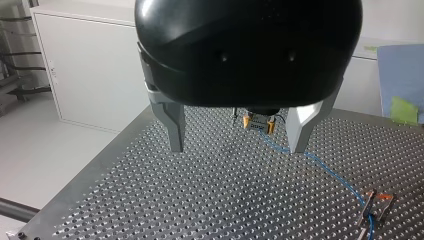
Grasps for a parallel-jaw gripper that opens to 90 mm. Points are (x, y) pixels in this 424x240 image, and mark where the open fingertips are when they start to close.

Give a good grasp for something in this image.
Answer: [[376, 209], [395, 215]]

